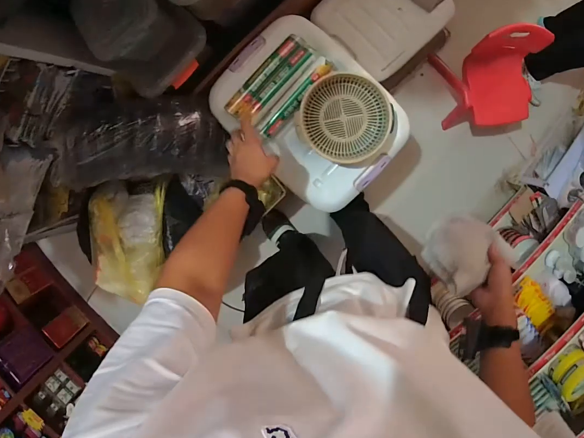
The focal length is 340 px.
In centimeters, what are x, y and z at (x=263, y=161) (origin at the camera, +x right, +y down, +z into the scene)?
(-5.5, -10.7, 62.4)

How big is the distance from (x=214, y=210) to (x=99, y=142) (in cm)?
46.2

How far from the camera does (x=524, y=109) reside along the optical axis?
936mm

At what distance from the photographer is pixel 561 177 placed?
1037mm

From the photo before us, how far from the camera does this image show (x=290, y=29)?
2.416 feet

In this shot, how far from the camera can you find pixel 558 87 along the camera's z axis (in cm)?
116.5

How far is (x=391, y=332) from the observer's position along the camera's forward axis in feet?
1.226

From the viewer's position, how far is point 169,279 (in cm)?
37.5

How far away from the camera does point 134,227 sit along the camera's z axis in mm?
906

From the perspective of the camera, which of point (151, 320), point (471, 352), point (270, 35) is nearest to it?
point (151, 320)

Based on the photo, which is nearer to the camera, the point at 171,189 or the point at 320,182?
the point at 320,182

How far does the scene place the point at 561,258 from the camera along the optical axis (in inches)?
33.41

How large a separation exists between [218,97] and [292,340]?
0.638 m

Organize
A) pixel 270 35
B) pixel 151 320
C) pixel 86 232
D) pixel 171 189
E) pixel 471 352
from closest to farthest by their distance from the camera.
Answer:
pixel 151 320
pixel 471 352
pixel 270 35
pixel 86 232
pixel 171 189

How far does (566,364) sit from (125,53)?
128.9 centimetres

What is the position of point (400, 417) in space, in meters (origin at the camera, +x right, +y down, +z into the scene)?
(0.092, 0.181, 0.249)

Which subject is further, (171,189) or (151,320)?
(171,189)

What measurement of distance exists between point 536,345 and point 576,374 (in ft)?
1.028

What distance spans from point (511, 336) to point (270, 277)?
465 millimetres

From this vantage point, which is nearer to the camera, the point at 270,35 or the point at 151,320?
the point at 151,320

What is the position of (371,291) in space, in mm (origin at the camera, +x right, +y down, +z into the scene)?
(124, 119, 518)

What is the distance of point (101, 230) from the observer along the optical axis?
0.909m

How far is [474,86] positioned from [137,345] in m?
1.168
